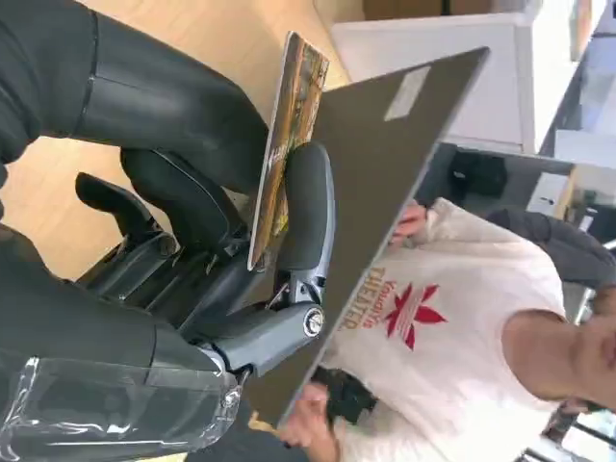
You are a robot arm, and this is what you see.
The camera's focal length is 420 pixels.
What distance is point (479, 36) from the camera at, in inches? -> approximately 18.0 inches
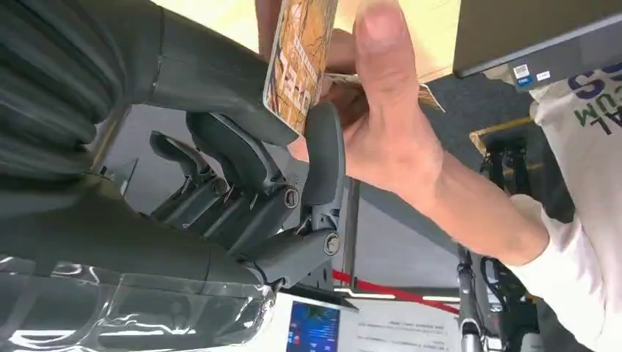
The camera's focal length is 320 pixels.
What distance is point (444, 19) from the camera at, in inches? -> approximately 16.1 inches
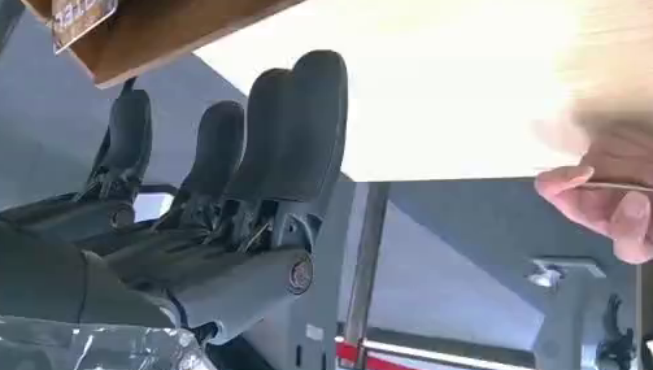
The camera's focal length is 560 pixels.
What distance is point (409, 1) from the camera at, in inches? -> approximately 13.7 inches
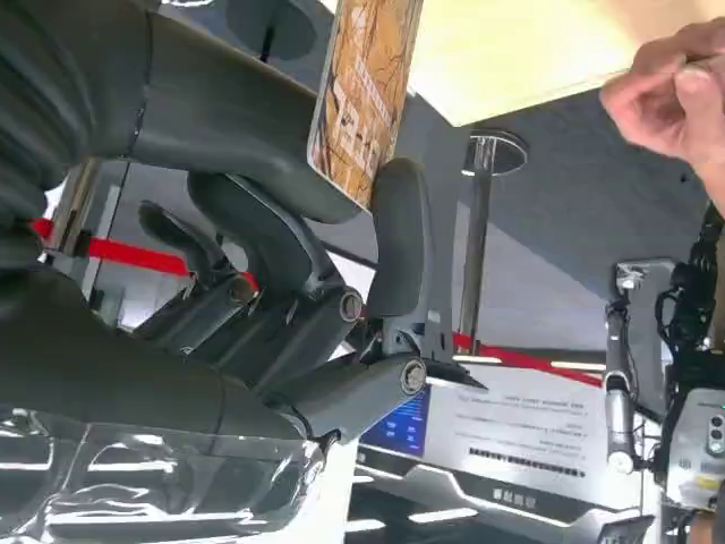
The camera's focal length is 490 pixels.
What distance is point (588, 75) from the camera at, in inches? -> approximately 19.4 inches
